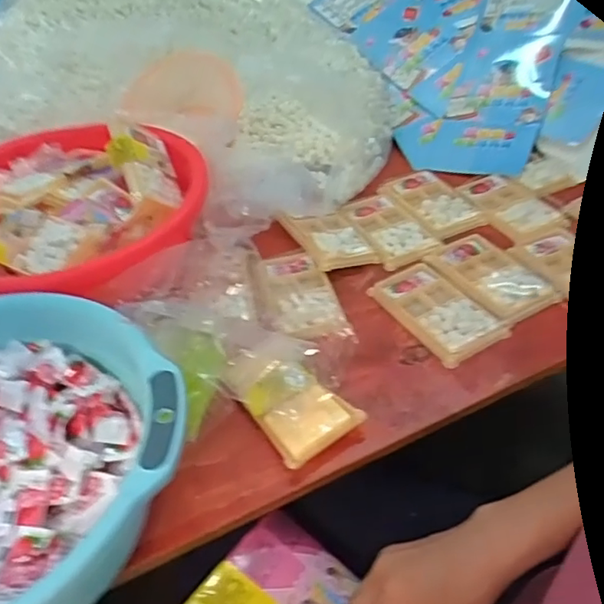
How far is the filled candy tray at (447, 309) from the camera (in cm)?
62.5
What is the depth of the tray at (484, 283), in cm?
65.3
